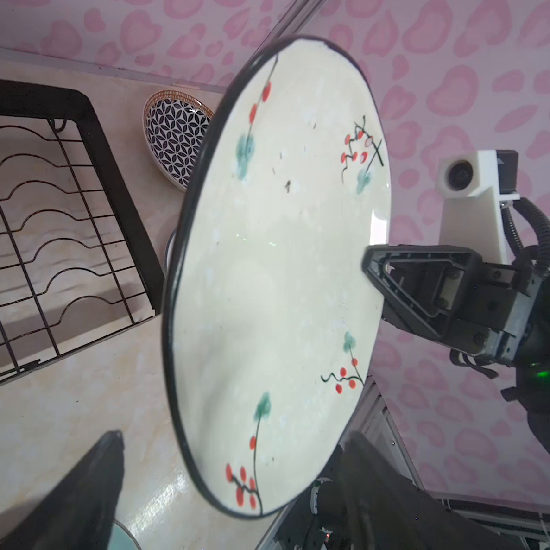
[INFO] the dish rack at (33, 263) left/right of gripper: left
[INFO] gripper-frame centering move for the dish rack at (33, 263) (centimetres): left by 22.5; down by 6.4
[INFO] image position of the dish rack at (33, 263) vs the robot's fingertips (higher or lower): higher
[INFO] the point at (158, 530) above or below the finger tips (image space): below
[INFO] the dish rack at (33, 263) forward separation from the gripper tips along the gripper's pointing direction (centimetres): 25.8
